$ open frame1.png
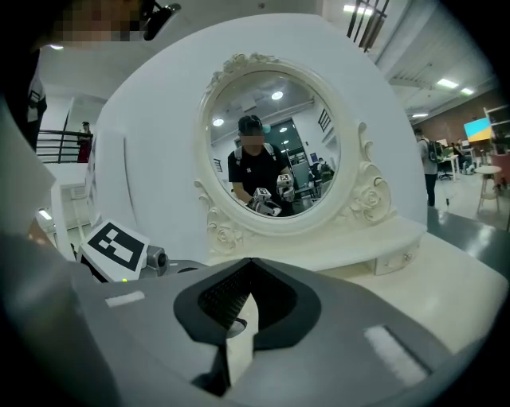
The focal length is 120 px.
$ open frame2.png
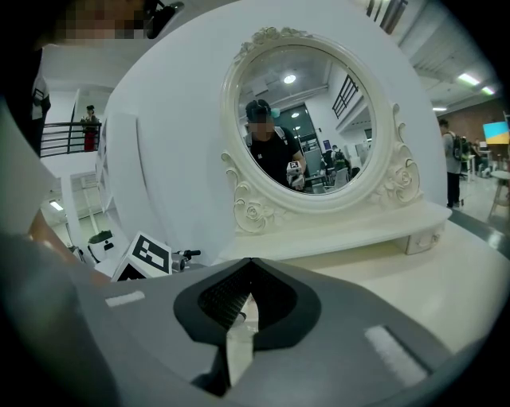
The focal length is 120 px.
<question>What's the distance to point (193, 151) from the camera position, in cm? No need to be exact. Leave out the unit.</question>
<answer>48</answer>
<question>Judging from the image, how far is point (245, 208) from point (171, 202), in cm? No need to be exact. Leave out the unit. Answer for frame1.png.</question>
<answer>39</answer>
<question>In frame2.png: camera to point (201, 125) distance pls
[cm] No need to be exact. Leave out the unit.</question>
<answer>43</answer>
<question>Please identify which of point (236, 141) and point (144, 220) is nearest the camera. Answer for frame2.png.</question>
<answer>point (236, 141)</answer>
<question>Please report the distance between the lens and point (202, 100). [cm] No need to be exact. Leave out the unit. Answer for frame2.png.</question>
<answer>40</answer>
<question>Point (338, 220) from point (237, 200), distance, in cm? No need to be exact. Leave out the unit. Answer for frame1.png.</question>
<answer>34</answer>
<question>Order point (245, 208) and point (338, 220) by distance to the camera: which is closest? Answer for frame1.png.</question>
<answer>point (338, 220)</answer>
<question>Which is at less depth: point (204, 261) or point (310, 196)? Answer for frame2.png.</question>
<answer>point (310, 196)</answer>
